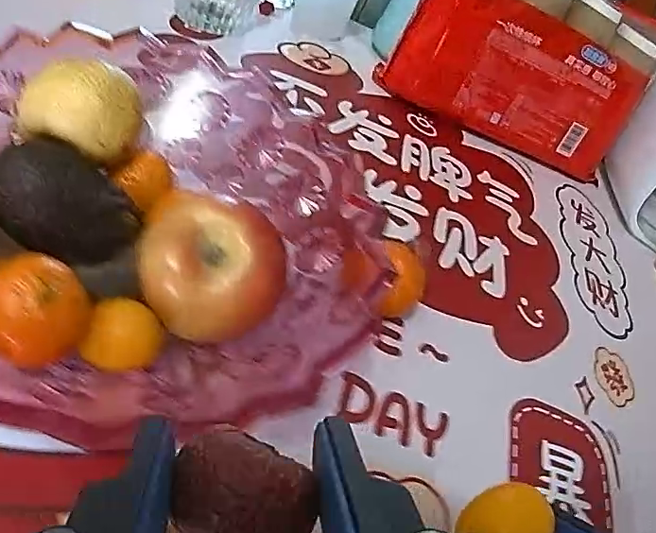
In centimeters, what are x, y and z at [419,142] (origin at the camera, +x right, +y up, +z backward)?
(8.8, 11.7, -54.0)

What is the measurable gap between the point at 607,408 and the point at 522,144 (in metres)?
0.314

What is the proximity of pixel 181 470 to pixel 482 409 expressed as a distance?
0.277m

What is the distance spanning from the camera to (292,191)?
1.117 ft

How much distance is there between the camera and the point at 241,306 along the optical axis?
24.4cm

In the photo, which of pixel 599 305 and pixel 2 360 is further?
pixel 599 305

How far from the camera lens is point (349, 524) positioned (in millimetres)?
86

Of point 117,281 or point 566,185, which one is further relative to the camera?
point 566,185

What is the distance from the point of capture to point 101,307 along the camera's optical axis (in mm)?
232

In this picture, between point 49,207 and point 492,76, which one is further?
point 492,76

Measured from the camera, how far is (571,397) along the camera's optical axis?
0.394 metres

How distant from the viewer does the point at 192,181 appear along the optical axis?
13.76 inches

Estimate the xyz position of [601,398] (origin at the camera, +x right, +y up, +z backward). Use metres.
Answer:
(0.217, -0.098, -0.411)

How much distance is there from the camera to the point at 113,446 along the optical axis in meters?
0.173

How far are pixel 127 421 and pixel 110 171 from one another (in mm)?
166

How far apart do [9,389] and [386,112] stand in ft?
1.492

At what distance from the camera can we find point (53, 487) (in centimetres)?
21.4
